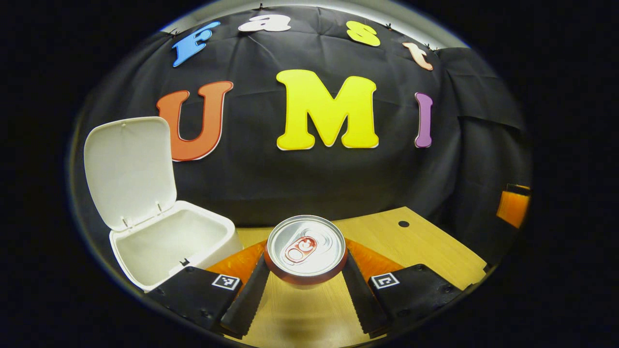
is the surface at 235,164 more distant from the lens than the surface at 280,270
Yes.
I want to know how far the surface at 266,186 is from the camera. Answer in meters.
0.471 m.
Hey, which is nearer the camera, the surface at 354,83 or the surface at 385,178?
The surface at 354,83.
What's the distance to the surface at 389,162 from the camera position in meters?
0.538 m.
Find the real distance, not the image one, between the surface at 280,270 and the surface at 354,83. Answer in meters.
0.589 m.
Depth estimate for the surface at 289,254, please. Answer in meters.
0.104 m.
